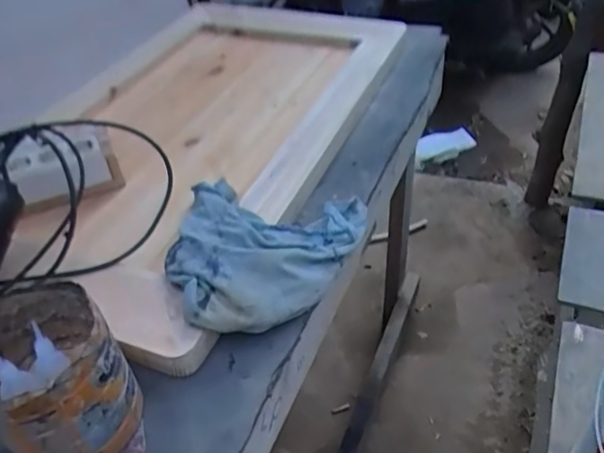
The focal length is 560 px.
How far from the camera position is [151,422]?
1.884 ft

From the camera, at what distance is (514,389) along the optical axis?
1.540 metres

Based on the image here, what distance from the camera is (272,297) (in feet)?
2.074

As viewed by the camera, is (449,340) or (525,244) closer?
(449,340)

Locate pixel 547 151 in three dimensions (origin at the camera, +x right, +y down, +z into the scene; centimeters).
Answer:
(92.2, -28.2, 209.9)

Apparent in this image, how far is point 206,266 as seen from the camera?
0.630 meters

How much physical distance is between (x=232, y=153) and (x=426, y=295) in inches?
41.87

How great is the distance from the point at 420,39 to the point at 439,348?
2.997 feet

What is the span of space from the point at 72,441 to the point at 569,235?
2.716ft

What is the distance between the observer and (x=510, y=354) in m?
1.659

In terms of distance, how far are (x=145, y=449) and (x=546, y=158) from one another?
6.456 feet

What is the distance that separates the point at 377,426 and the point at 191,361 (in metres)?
0.963

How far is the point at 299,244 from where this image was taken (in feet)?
2.247

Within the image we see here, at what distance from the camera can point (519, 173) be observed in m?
2.457

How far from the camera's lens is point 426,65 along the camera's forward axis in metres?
1.188

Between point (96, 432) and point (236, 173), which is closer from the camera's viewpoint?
point (96, 432)

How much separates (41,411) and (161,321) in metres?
0.188

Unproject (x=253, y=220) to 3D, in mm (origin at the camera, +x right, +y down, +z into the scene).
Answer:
(-61, -7, 702)

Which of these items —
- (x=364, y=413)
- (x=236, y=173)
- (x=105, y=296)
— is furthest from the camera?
(x=364, y=413)

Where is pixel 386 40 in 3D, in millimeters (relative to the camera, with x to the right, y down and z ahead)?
(181, -399, 1203)

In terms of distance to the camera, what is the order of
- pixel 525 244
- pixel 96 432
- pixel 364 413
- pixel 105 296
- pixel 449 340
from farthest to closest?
pixel 525 244
pixel 449 340
pixel 364 413
pixel 105 296
pixel 96 432

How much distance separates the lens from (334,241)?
2.336 ft

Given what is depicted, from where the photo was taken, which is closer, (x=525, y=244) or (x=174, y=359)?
(x=174, y=359)
